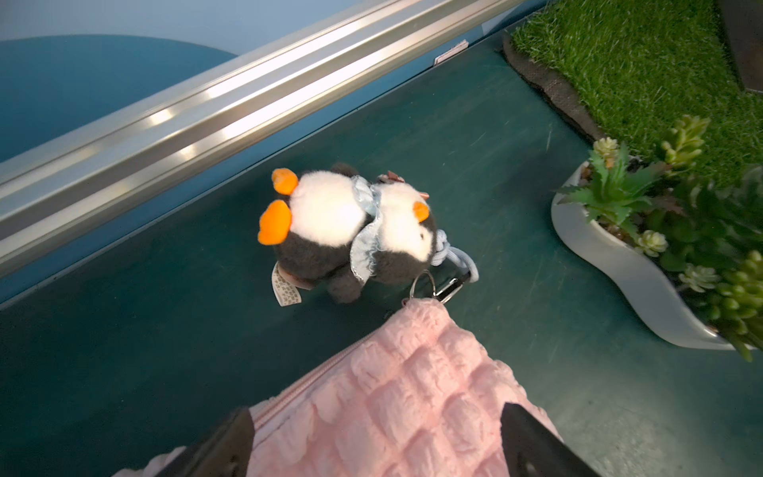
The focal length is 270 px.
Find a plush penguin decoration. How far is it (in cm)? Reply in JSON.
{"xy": [332, 241], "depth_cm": 16.2}
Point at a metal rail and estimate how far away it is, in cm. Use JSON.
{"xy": [72, 183], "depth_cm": 15.1}
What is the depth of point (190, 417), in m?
0.178
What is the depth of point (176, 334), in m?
0.193
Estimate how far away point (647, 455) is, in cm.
18.5
